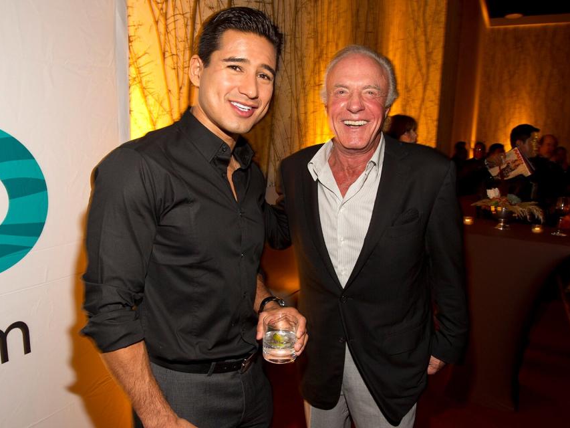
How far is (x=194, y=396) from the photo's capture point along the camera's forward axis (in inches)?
51.5

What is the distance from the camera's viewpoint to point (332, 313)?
1603mm

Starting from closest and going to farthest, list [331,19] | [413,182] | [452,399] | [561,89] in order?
[413,182], [452,399], [331,19], [561,89]

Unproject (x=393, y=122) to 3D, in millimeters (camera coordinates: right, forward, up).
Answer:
(940, 3582, 791)

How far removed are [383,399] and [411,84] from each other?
14.0 ft

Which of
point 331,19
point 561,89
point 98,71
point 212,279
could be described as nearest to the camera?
point 212,279

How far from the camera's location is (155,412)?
1093 mm

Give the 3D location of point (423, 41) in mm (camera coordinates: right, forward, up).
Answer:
(1642, 4865, 2038)

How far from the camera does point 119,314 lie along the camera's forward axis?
1036 millimetres

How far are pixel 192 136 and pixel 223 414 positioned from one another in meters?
0.90

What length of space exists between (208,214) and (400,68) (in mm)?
4499

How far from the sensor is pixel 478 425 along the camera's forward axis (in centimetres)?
273

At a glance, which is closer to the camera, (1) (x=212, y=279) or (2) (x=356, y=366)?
(1) (x=212, y=279)

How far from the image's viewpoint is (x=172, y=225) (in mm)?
1191

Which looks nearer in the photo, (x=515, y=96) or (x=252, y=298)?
(x=252, y=298)

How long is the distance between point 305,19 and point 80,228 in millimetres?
2875

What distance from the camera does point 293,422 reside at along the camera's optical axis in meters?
2.76

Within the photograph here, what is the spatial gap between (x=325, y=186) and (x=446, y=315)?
71 centimetres

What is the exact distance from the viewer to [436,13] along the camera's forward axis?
473 cm

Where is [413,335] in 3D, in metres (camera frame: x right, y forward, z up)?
(0.49, 1.59, -0.47)

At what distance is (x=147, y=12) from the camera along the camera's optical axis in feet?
6.75

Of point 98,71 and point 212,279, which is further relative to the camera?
point 98,71

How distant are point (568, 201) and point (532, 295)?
2.86ft
